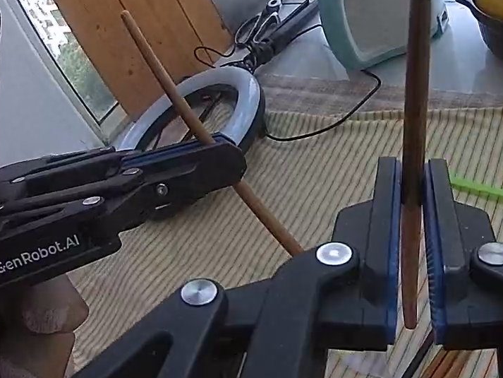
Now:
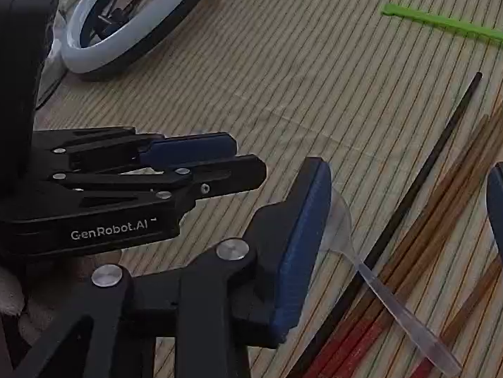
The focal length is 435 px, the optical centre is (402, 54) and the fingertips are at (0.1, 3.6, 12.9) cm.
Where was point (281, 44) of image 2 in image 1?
[320, 200]
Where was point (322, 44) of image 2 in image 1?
[355, 202]
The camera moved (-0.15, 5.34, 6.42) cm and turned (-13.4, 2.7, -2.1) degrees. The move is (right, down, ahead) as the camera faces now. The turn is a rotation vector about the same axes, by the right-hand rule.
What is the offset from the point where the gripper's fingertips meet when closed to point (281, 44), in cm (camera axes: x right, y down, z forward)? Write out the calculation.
Same point in image 1: (320, 200)
Lens distortion: too large to triangulate
Depth by eye: about 37.0 cm
Right of the camera: about -10.6 cm
Down from the camera: about -0.8 cm
From the fingertips = (right, down, depth) - fingertips = (-10.6, -0.8, 37.0) - (0.1, 3.6, 12.9) = (-10.7, -4.4, 24.1) cm
Between the fingers? no
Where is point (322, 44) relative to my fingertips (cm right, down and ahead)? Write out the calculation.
Same point in image 1: (355, 202)
Lens distortion: too large to triangulate
Depth by eye: about 36.1 cm
Right of the camera: about -6.8 cm
Down from the camera: about -0.8 cm
From the fingertips = (right, down, depth) - fingertips = (-6.8, -0.8, 36.1) - (0.1, 3.6, 12.9) = (-6.9, -4.4, 23.2) cm
Between the fingers? no
